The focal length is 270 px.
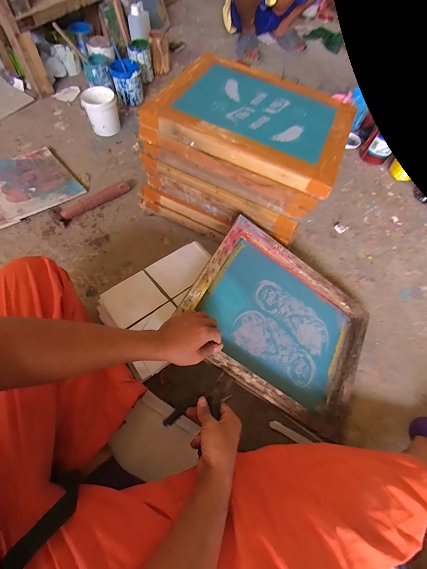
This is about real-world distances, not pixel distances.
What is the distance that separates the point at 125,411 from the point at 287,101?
81.3cm

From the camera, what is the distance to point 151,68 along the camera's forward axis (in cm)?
115.2

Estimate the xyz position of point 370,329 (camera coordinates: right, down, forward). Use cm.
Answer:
(43.6, 12.6, 74.1)

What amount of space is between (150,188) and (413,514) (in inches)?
36.46

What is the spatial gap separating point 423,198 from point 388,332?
0.561 metres

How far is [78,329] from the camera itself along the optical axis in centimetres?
37.6

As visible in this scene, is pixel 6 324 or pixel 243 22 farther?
pixel 243 22

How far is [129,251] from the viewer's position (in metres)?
0.807

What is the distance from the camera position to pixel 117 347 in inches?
16.20

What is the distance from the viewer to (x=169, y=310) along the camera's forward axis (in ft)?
1.984

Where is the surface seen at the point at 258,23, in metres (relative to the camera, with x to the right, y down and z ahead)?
(0.205, -1.188, 1.215)

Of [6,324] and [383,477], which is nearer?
[6,324]

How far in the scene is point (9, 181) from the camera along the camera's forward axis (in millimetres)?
855

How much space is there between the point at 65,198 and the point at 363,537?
1.067 meters

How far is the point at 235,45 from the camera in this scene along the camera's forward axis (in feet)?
4.416

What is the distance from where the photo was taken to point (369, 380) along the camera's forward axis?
680 mm

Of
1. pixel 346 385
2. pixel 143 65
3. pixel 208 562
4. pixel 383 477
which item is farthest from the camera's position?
pixel 143 65

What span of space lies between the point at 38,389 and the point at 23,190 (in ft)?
2.275

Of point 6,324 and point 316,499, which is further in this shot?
point 316,499

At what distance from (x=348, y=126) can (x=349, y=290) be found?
44.1 cm

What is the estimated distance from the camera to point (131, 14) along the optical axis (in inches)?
41.76

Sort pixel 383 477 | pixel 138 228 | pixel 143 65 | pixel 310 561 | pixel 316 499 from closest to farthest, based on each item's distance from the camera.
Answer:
1. pixel 310 561
2. pixel 316 499
3. pixel 383 477
4. pixel 138 228
5. pixel 143 65

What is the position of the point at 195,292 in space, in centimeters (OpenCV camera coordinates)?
(-3.8, 1.7, 57.3)
